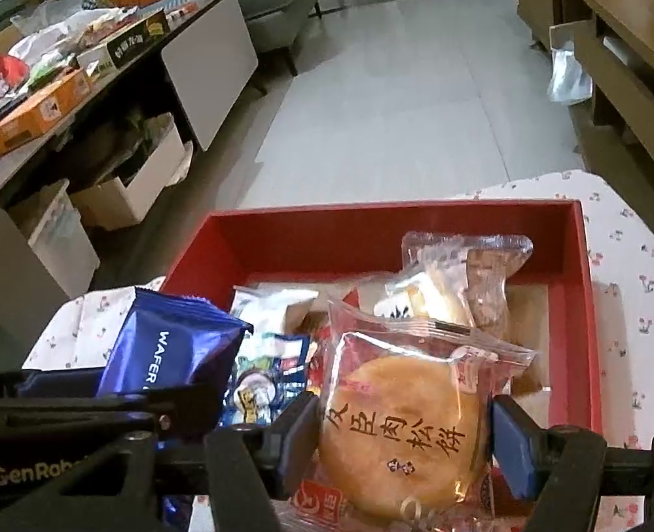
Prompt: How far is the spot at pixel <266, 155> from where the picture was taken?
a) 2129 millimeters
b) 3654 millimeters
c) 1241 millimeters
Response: c) 1241 millimeters

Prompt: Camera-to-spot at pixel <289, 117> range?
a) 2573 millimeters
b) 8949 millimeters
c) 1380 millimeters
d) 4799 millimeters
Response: c) 1380 millimeters

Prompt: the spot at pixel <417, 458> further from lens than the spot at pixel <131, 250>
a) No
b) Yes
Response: a) No

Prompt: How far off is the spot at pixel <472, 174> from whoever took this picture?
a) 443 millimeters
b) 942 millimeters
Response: b) 942 millimeters

